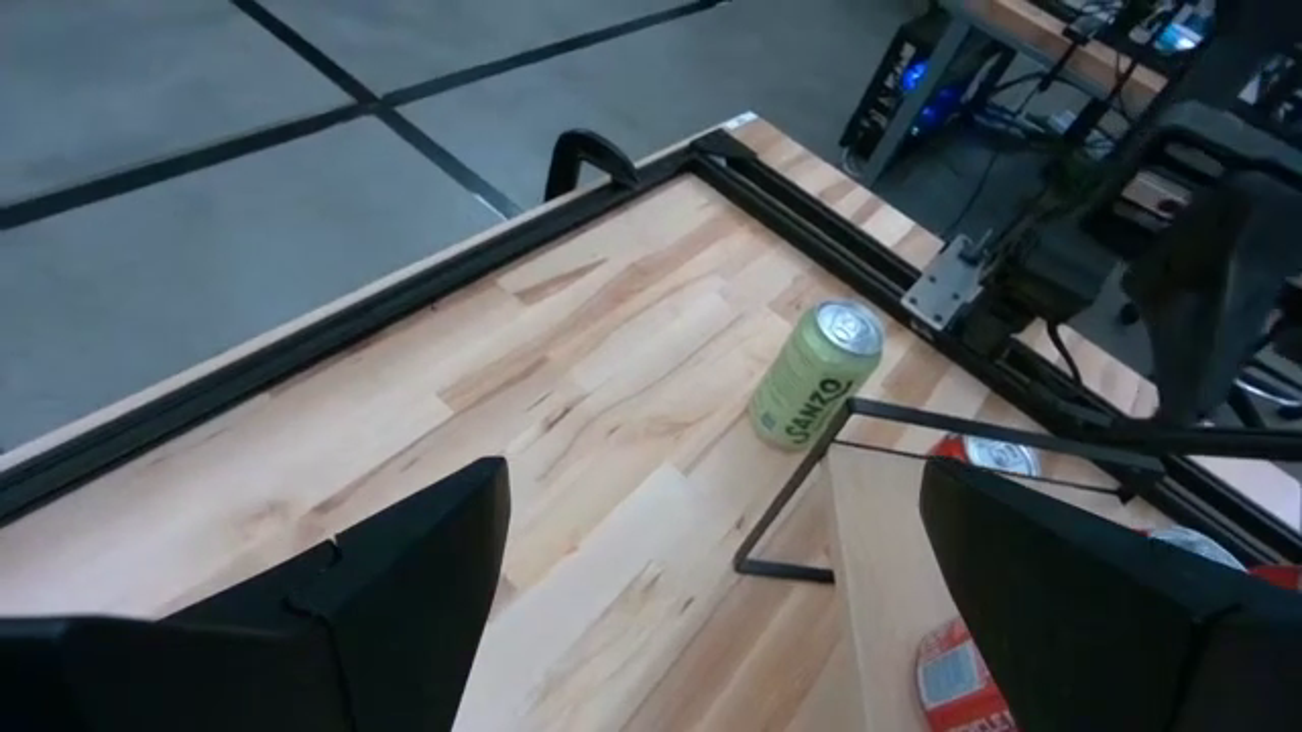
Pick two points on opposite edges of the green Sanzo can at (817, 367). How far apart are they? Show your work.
True size: about 13.7 cm
Edge pixels: (760, 438), (868, 306)
Size in pixels = sqrt((868 - 760)^2 + (438 - 306)^2) = 171 px
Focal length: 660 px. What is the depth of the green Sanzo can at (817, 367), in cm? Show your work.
Depth = focal length * true size / size in pixels = 660 * 13.7 / 171 = 52.9 cm
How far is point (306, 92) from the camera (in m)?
1.986
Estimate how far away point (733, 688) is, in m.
0.420
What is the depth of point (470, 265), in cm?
56.8
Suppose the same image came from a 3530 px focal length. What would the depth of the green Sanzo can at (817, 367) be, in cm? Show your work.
Depth = focal length * true size / size in pixels = 3530 * 13.7 / 171 = 282.8 cm
